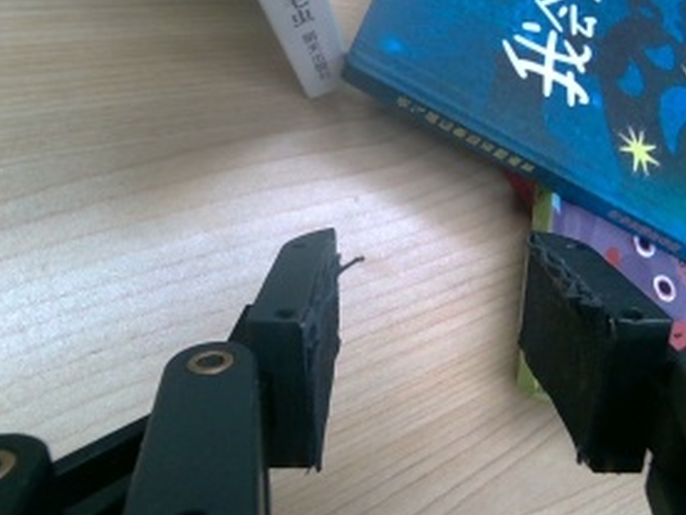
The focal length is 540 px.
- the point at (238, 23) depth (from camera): 183 mm.
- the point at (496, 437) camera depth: 158 mm.
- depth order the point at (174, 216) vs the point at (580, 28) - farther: The point at (580, 28).
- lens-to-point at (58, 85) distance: 158 mm.
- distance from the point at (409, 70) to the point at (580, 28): 77 mm.
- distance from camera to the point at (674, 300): 169 mm.
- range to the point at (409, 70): 158 mm.
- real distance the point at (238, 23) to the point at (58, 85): 60 mm.
